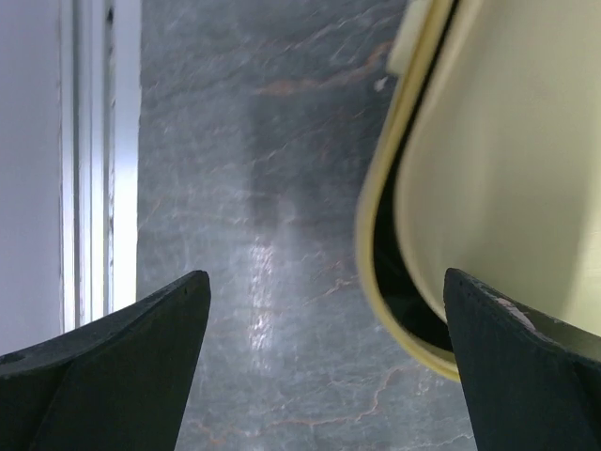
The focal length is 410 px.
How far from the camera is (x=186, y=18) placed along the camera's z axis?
12.15 inches

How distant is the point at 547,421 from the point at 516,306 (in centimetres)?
3.2

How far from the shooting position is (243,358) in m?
0.349

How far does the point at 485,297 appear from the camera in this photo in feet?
0.354

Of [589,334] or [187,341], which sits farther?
[187,341]

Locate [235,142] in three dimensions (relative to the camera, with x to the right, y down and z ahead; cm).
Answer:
(-5.0, -6.5, 32.2)

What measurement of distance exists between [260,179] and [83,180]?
0.465ft

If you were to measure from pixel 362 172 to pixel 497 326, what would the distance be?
0.779 ft

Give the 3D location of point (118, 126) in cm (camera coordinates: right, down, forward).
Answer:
(-13.9, -7.6, 32.3)

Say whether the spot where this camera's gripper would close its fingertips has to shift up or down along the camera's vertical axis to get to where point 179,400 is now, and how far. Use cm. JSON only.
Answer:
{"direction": "down", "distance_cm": 3.3}

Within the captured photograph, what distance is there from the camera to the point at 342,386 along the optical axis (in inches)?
13.89

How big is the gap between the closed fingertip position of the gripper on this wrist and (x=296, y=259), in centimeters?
18.8

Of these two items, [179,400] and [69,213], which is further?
[69,213]

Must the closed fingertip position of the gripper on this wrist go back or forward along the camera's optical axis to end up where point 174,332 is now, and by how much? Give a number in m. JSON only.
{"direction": "back", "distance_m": 0.032}

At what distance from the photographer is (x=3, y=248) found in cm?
32.8

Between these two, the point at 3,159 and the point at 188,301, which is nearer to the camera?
the point at 188,301

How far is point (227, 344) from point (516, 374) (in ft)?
0.950

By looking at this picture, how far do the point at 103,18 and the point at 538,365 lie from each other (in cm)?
36.4

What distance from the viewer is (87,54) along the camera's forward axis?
327 mm

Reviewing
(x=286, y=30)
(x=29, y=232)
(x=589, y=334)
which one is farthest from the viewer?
(x=29, y=232)

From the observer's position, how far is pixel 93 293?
34.4 centimetres

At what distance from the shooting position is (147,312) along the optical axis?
0.104 meters

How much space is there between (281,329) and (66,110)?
245mm

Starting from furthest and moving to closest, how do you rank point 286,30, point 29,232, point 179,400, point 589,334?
point 29,232
point 286,30
point 179,400
point 589,334

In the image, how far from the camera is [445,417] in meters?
0.358

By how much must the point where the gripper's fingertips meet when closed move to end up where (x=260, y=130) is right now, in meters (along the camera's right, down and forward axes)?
(-0.040, -0.093, 0.172)

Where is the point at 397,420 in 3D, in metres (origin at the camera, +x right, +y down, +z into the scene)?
(0.088, 0.176, 0.358)
